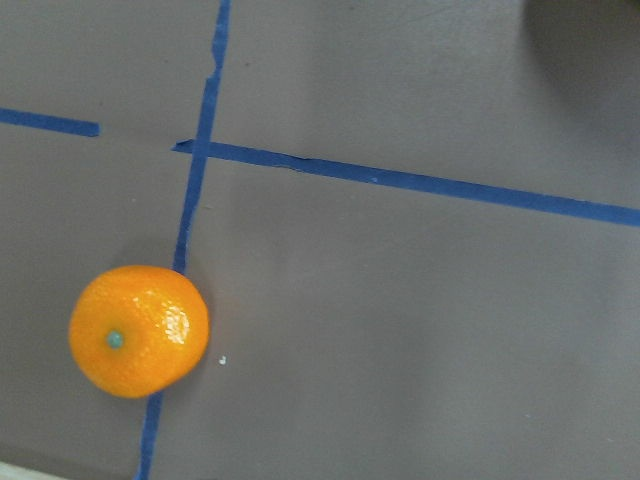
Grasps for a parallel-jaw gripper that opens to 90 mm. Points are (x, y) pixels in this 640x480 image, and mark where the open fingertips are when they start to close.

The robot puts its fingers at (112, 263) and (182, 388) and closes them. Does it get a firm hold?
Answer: Yes

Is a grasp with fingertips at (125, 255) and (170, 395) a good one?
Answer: Yes

